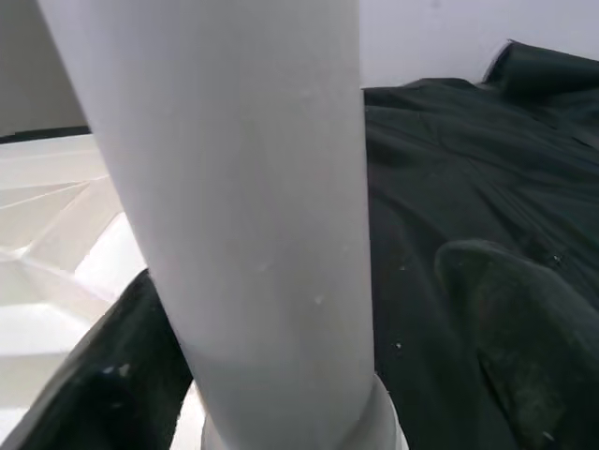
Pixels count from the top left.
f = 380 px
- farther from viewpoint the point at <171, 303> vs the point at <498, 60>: The point at <498, 60>
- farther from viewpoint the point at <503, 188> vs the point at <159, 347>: The point at <503, 188>
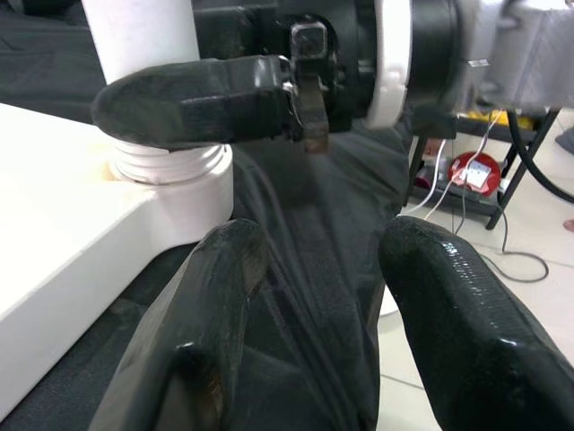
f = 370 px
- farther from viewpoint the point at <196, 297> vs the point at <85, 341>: The point at <85, 341>
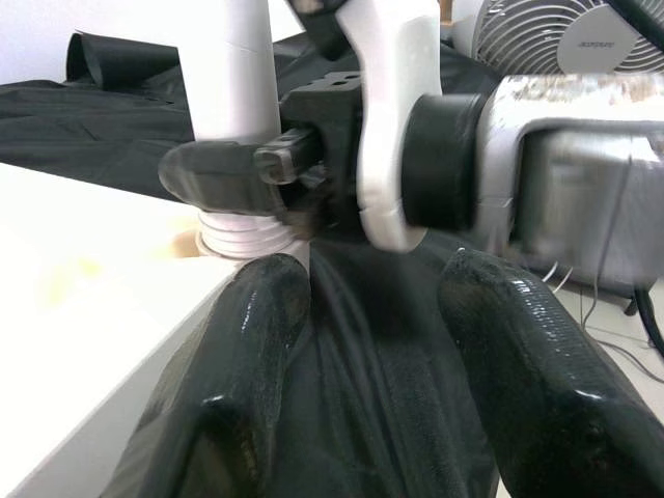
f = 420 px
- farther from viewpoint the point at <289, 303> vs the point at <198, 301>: The point at <198, 301>
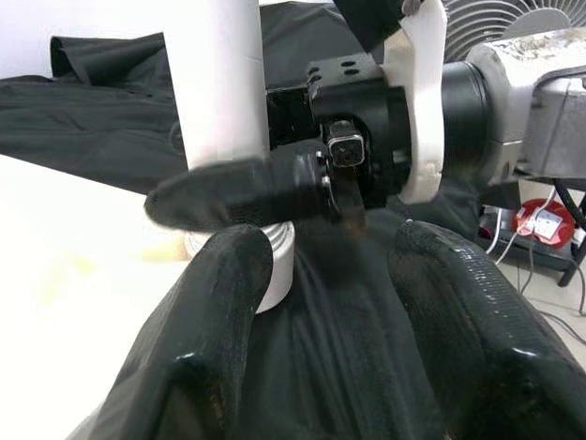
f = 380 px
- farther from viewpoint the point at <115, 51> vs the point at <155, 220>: The point at <115, 51>
